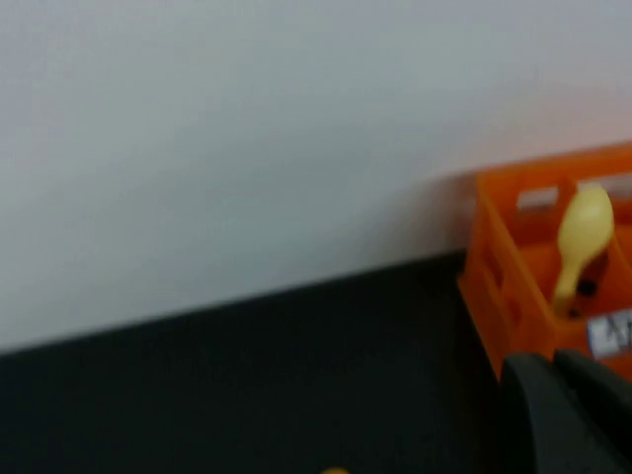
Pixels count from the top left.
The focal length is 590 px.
between pixel column 86, row 42 and pixel column 387, row 127 which is further from camera
Pixel column 387, row 127 is further away.

closest to cam between pixel column 204, row 247 and pixel column 496, row 28?
Pixel column 496, row 28 is nearer the lens.

Check: pixel column 537, row 182 nearer than 0.2 m to camera? (Y/N)
N

Which one's further back, pixel column 417, row 19 or pixel column 99, row 217?
Probably pixel column 99, row 217.

what is distance between pixel column 417, row 19 and pixel column 387, row 127
Round it.
About 0.09 m.

